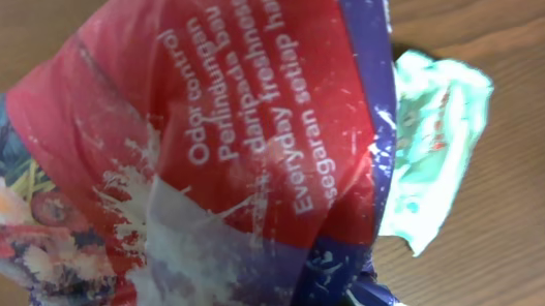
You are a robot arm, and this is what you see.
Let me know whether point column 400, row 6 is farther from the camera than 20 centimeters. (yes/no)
yes

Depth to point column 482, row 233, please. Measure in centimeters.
23.6 centimeters

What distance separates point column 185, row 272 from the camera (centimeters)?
6.5 centimeters

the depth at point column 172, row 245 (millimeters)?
65 millimeters

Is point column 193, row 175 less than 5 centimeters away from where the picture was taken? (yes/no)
no

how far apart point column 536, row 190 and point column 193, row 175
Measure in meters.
0.274 meters

